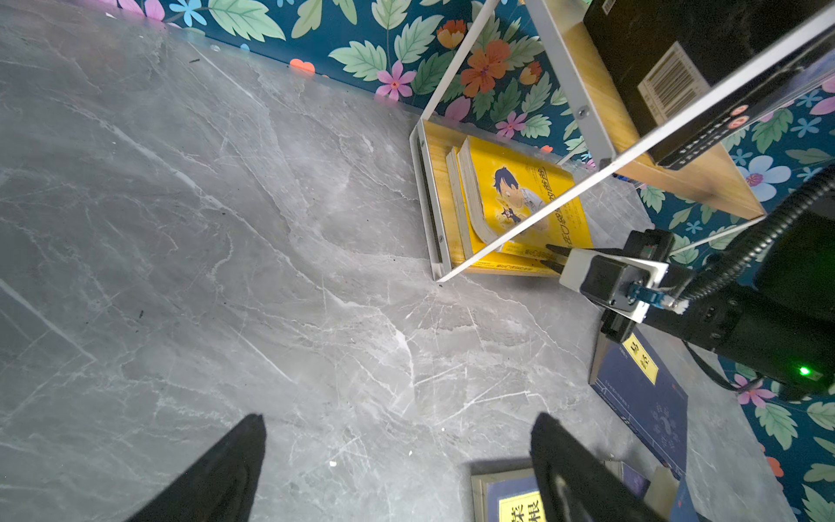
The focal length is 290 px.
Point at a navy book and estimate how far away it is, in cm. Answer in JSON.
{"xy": [633, 381], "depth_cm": 42.5}
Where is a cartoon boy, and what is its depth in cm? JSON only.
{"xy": [517, 196], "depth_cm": 36.2}
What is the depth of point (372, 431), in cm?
25.3
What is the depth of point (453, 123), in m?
0.51
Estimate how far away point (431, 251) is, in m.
0.36
